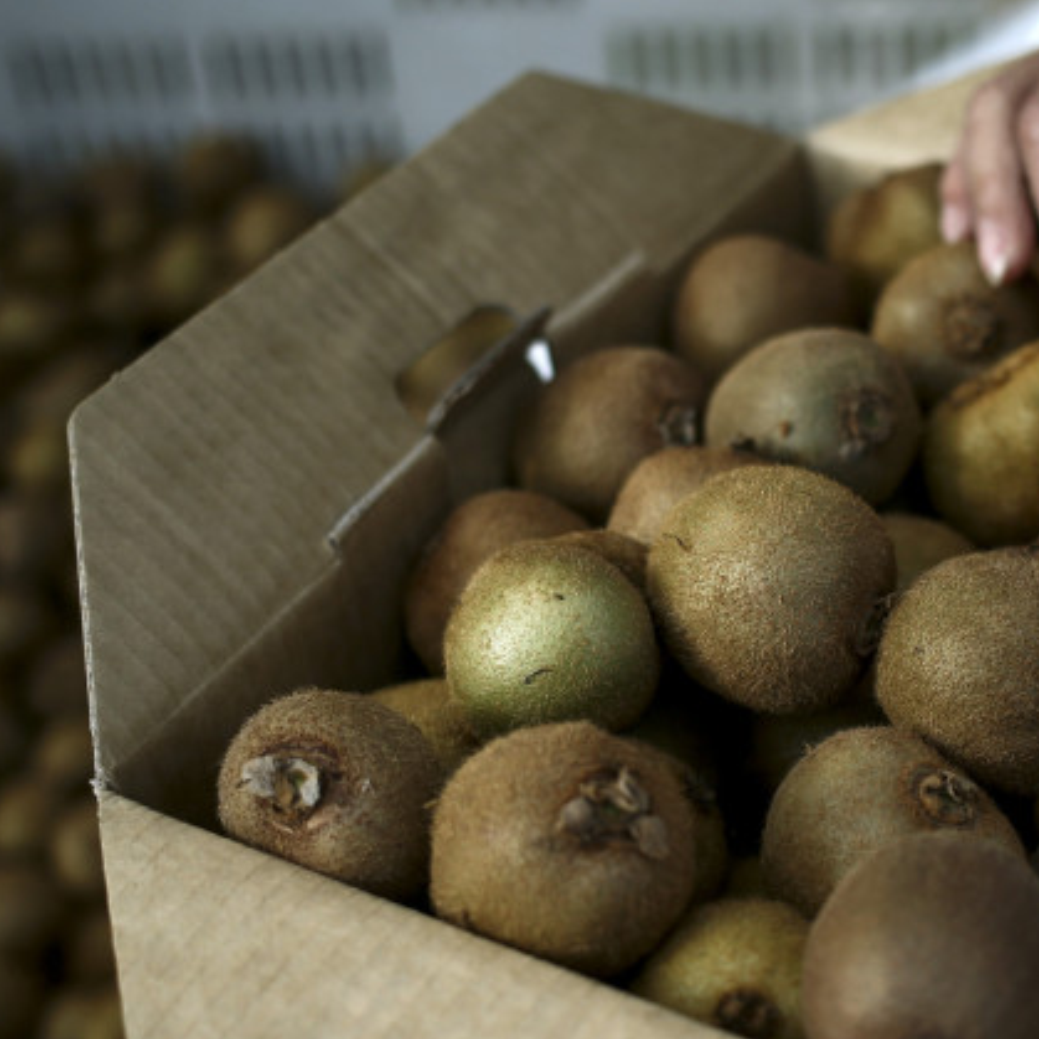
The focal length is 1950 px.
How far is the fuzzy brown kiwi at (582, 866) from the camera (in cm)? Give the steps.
Endpoints: (429, 849), (702, 851)
Actual size ≈ 5.5 cm
Size in the image = √((702 - 429)² + (851 - 849)²) = 273 px
Distance = focal length · actual size / size in the image = 1950 · 5.5 / 273 = 39.3 cm
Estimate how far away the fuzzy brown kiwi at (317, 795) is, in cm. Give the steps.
Endpoints: (226, 747), (429, 828)
Actual size ≈ 4.7 cm
Size in the image = √((429 - 226)² + (828 - 747)²) = 219 px
Distance = focal length · actual size / size in the image = 1950 · 4.7 / 219 = 41.8 cm
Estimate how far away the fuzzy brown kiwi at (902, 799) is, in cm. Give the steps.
Endpoints: (761, 874), (993, 798)
Actual size ≈ 5.2 cm
Size in the image = √((993 - 761)² + (874 - 798)²) = 244 px
Distance = focal length · actual size / size in the image = 1950 · 5.2 / 244 = 41.6 cm
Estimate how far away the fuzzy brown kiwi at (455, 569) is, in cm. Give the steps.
Endpoints: (409, 649), (560, 502)
Actual size ≈ 5.6 cm
Size in the image = √((560 - 409)² + (649 - 502)²) = 211 px
Distance = focal length · actual size / size in the image = 1950 · 5.6 / 211 = 51.8 cm
